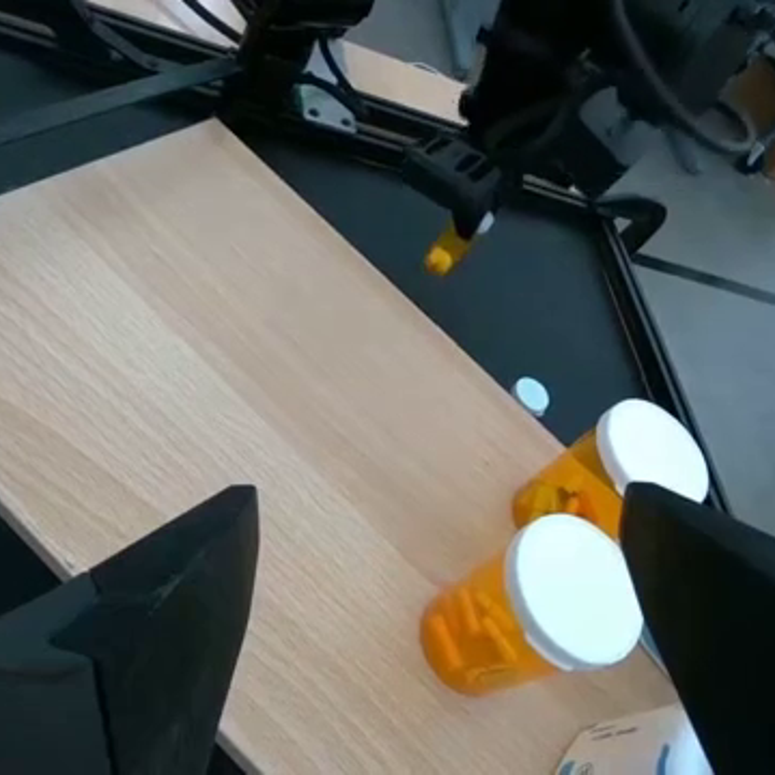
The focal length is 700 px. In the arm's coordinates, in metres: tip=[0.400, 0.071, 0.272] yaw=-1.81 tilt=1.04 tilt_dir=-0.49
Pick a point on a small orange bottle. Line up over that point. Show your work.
Small orange bottle: at (537, 621)
Spot straight below the gripper: (232, 695)
Error right in the picture ≈ 0.067 m
Error up in the picture ≈ 0.012 m
Picture right, in the arm's axes = (cos(yaw), sin(yaw)) = (cos(-1.81), sin(-1.81)) = (-0.237, -0.972)
Picture up, in the arm's axes = (-sin(yaw), cos(yaw)) = (0.972, -0.237)
Move = error right * picture right + error up * picture up = 0.067 * (-0.237, -0.972) + 0.012 * (0.972, -0.237) = (-0.004, -0.068) m
Goal = tip + move = (0.400, 0.071) + (-0.004, -0.068) = (0.396, 0.003) m
Length of the move = sqrt((-0.004)^2 + (-0.068)^2) = 0.068 m
Lined up before the move (within 0.02 m)? 0.068 >= 0.02, so no
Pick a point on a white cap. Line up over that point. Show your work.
White cap: at (571, 593)
Spot straight below the gripper: (232, 695)
Error right in the picture ≈ 0.080 m
Error up in the picture ≈ 0.022 m
Picture right, in the arm's axes = (cos(yaw), sin(yaw)) = (cos(-1.81), sin(-1.81)) = (-0.237, -0.972)
Picture up, in the arm's axes = (-sin(yaw), cos(yaw)) = (0.972, -0.237)
Move = error right * picture right + error up * picture up = 0.080 * (-0.237, -0.972) + 0.022 * (0.972, -0.237) = (0.002, -0.083) m
Goal = tip + move = (0.400, 0.071) + (0.002, -0.083) = (0.402, -0.012) m
Length of the move = sqrt(0.002^2 + (-0.083)^2) = 0.083 m
Lined up before the move (within 0.02 m)? 0.083 >= 0.02, so no
